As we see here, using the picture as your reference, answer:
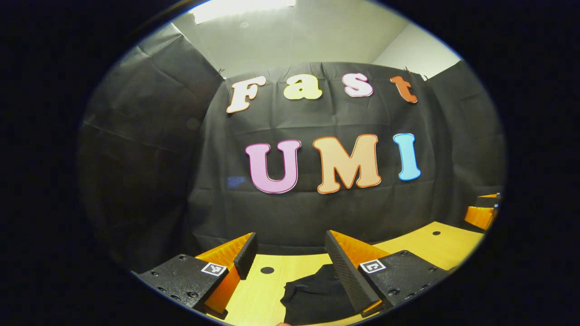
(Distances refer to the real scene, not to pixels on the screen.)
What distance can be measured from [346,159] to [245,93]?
79.1 centimetres

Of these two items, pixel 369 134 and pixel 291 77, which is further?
pixel 291 77

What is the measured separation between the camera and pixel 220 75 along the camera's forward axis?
81.2 centimetres

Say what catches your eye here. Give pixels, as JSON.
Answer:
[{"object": "wooden table", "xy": [434, 246]}, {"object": "black garment", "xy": [317, 294]}]

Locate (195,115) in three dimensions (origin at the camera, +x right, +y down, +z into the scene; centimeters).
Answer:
(-56.4, -33.7, 67.9)

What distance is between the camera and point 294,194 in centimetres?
68.5

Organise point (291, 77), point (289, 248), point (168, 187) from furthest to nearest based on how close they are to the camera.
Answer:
point (291, 77) → point (289, 248) → point (168, 187)

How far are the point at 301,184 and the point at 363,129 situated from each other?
45.4 centimetres

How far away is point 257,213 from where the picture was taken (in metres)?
0.701

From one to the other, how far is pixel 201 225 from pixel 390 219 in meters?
1.054

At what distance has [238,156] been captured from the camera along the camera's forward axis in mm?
776

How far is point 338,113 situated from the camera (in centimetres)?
69.9

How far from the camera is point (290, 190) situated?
2.289 ft

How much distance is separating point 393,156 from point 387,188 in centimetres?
18.9

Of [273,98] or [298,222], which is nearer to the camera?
[298,222]

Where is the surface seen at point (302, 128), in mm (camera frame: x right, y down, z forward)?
(64, -211, 722)

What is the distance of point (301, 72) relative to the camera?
2.553 ft

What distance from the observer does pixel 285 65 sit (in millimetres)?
818
